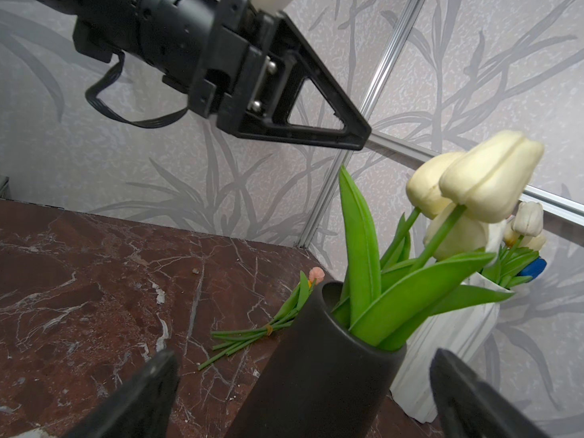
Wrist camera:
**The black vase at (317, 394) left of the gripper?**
No

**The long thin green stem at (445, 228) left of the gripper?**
No

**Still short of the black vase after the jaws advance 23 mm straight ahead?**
Yes

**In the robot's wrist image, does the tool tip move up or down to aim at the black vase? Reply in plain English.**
Looks like down.

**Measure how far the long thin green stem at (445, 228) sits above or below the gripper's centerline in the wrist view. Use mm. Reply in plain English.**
It's 6 mm up.

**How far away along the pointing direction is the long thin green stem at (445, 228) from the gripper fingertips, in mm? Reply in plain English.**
Around 74 mm to go.

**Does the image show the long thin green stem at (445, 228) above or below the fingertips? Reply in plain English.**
The long thin green stem at (445, 228) appears above the fingertips in the image.

